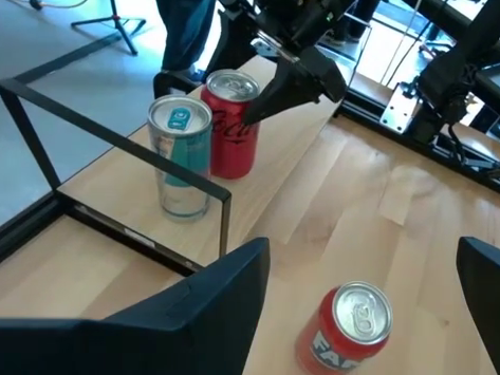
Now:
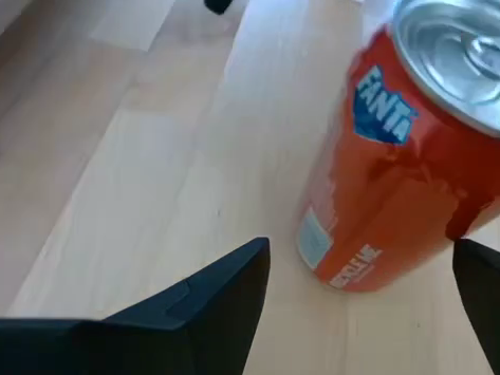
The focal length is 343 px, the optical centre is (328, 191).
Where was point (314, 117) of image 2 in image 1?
hidden
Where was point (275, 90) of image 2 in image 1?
[341, 278]
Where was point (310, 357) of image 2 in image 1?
out of view
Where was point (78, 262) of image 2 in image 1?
hidden
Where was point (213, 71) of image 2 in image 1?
[313, 261]
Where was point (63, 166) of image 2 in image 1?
hidden
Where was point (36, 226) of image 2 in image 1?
hidden
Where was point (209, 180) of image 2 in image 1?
[301, 322]
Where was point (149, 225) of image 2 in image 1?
[273, 339]
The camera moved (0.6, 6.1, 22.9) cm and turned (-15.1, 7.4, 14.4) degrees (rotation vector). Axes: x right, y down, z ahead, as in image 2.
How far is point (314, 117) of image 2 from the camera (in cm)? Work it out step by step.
Same point in image 1: hidden, so can't triangulate
Depth by eye ≈ 22.2 cm
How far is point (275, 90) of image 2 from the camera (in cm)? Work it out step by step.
Same point in image 1: (341, 278)
Lens distortion: small
With the camera's turn undone = (341, 278) rotated by (15.1, -7.4, -14.4) degrees = (307, 186)
Shift in y = 186 - 90 = 96 px
Pixels from centre = 186 - 191 = -5 px
Depth = (focal length × move down - pixels from centre × move ahead) / shift = (343 × 6.1 - (-5) × 22.9) / 96 = (2092.3 - (-114.5)) / 96 = 2206.8 / 96 = 23.0 cm
